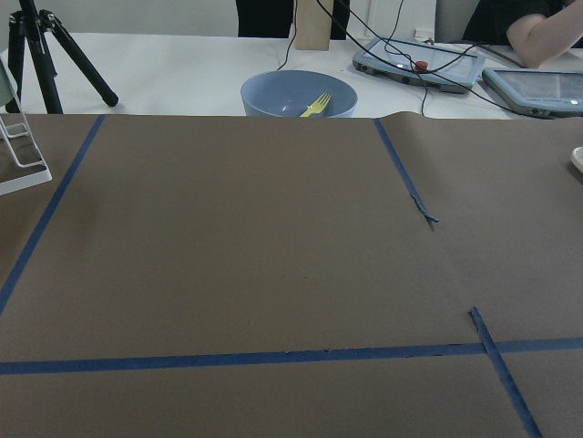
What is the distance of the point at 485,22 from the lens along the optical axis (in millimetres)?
1292

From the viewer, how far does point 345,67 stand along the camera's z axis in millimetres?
1052

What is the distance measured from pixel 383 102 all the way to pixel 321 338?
0.694m

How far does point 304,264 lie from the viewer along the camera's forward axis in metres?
0.403

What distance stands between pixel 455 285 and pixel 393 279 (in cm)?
5.8

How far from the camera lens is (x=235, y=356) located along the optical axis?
325 mm

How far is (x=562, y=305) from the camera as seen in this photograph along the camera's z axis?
0.382 m

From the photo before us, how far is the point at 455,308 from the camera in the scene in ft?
1.221

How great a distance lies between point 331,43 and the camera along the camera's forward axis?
1185mm

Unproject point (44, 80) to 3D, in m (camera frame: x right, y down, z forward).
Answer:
(-0.396, -0.225, 0.674)

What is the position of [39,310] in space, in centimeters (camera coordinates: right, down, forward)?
(-20.6, 7.3, 34.6)

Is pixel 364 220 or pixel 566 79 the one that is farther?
pixel 566 79

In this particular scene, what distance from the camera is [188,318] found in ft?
1.141

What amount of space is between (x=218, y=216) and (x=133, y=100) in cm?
53.7

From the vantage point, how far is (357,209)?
0.470 meters

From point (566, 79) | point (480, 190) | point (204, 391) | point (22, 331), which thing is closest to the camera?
point (204, 391)

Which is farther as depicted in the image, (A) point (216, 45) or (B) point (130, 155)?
(A) point (216, 45)

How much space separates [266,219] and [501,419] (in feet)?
0.888

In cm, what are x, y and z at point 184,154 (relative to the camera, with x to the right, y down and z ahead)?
(-13.5, -8.4, 53.4)

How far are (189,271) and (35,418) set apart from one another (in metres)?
0.157

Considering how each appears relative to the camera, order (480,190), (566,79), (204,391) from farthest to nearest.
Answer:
(566,79) → (480,190) → (204,391)

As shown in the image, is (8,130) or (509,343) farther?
(8,130)

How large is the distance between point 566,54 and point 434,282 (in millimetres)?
1170
